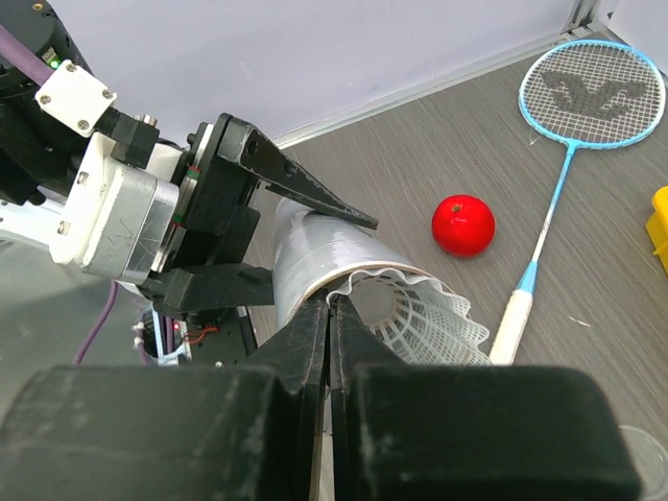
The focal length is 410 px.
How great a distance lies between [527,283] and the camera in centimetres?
48.2

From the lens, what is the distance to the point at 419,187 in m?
0.598

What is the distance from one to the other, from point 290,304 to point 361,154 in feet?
1.746

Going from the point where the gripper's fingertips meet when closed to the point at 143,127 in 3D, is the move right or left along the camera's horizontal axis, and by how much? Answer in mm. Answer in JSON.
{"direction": "left", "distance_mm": 66}

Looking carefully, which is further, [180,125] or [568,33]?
[568,33]

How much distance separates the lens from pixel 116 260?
147 millimetres

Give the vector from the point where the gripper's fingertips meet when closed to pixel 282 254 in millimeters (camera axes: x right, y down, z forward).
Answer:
(-24, -16, 53)

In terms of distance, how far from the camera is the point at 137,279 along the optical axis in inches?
6.23

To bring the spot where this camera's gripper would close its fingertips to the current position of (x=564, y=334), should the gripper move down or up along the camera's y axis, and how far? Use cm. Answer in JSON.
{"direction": "down", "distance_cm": 8.0}

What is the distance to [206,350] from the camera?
519 millimetres

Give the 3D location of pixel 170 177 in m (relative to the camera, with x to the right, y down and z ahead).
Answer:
(-0.079, -0.035, 0.195)

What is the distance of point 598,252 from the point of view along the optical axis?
1.672 feet

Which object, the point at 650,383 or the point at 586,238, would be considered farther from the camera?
the point at 586,238

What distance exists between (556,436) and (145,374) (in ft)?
0.110

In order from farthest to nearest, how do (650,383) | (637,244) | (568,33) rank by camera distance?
(568,33) → (637,244) → (650,383)

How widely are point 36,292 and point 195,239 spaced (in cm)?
55.1

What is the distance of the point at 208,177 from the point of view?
7.82 inches

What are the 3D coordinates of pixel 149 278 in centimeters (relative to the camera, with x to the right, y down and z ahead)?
(-9.3, 1.4, 20.3)

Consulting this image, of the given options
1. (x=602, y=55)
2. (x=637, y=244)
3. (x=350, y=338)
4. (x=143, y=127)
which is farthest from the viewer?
(x=602, y=55)

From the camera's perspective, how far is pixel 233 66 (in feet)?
2.028

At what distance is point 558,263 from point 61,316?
2.261 ft

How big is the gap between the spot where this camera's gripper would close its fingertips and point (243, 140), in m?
0.092

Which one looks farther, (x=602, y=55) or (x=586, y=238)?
(x=602, y=55)

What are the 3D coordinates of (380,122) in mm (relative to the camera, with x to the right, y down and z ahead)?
(74, -209, 670)

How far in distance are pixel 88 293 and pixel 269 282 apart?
19.12 inches

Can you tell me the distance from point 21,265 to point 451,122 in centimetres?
72.2

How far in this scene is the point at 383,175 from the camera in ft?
2.029
